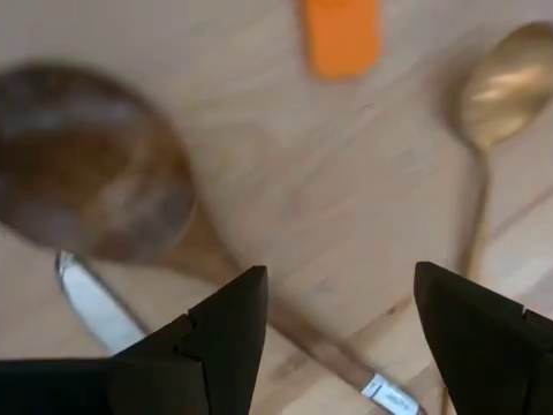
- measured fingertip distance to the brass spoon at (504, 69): 12.3 cm
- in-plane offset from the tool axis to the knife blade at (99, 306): 8.7 cm to the left / 2.5 cm down
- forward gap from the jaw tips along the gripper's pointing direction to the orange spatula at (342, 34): 5.4 cm
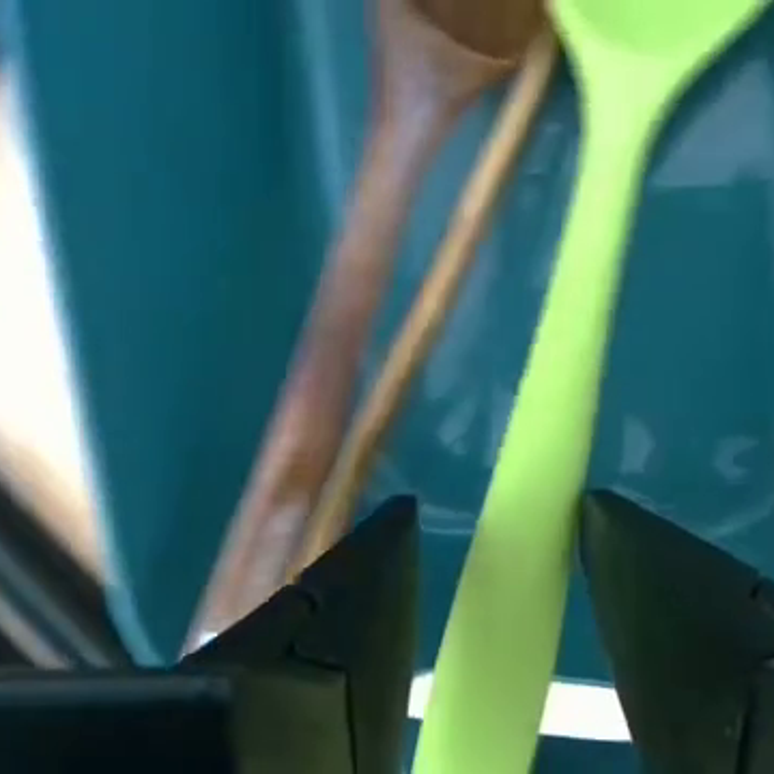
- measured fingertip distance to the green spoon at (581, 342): 3.0 cm
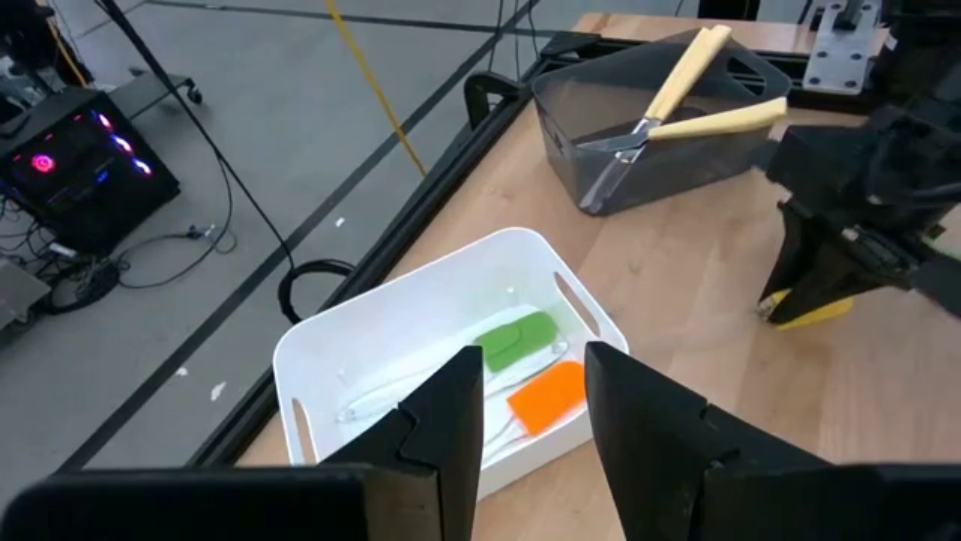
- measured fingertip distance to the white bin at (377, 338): 26.5 cm
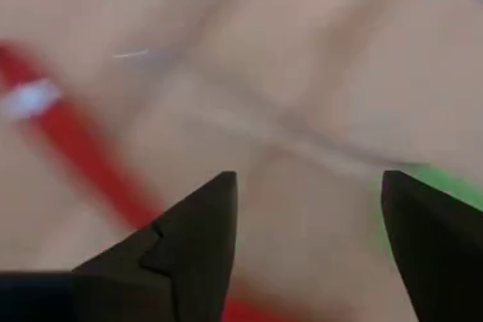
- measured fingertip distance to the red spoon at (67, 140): 9.8 cm
